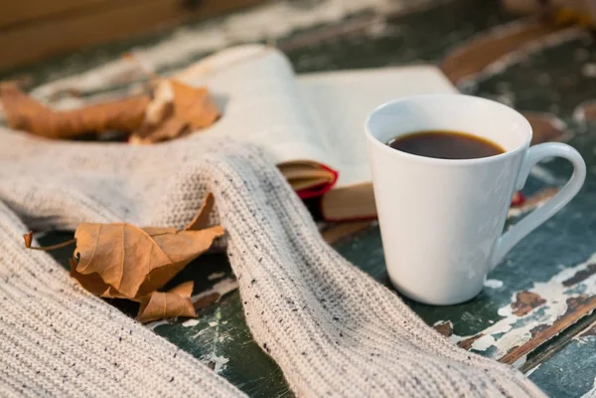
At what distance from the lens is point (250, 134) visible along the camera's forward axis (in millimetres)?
543

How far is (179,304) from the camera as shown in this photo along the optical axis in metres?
0.43

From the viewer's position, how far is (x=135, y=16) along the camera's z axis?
1122mm

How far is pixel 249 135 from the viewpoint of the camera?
0.54 meters

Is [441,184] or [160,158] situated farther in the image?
[160,158]

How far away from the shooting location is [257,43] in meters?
0.93

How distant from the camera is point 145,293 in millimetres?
430

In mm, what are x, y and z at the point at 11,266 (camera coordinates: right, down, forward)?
(-213, 50, 451)

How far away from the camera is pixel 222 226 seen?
17.8 inches

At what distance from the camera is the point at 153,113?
2.06ft

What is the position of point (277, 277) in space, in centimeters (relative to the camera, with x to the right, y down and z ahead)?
(-1, 5, 40)

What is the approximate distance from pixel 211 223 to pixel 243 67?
0.24 m

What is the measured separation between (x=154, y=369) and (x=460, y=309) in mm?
209

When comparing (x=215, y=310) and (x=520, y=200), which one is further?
(x=520, y=200)

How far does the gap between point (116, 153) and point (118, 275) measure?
0.65 feet

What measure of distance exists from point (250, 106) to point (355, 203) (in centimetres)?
15

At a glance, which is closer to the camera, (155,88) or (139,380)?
(139,380)

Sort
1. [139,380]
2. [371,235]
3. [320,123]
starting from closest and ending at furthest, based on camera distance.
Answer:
1. [139,380]
2. [371,235]
3. [320,123]

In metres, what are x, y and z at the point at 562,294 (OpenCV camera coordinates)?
(0.19, 0.07, 0.43)

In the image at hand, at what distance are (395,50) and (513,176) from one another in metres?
0.54

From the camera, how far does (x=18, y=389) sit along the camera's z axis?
36 centimetres

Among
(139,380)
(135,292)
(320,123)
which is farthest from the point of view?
(320,123)

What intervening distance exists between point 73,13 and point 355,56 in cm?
52
